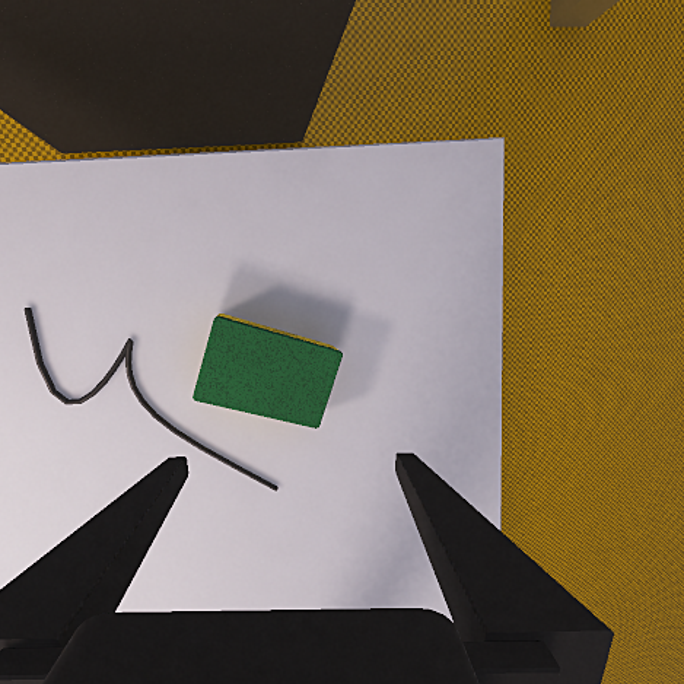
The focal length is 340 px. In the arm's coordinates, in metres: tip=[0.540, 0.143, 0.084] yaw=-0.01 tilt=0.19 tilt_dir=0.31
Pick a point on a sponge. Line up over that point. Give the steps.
Sponge: pixel (266, 372)
Spot straight below the gripper: (273, 390)
Gap right in the image ≈ -0.005 m
Gap up in the image ≈ 0.014 m
Image right, in the arm's axes = (cos(yaw), sin(yaw)) = (cos(-0.01), sin(-0.01)) = (1.000, -0.010)
Image up, in the arm's axes = (-sin(yaw), cos(yaw)) = (0.010, 1.000)
Move = gap right · image right + gap up · image up = -0.005 · (1.000, -0.010) + 0.014 · (0.010, 1.000) = (-0.005, 0.014) m
New position = tip + move = (0.540, 0.143) + (-0.005, 0.014) = (0.535, 0.157) m
Length of the move = √((-0.005)² + 0.014²) = 0.015 m
Lined up already (within 0.02 m)? 0.015 < 0.02, so yes
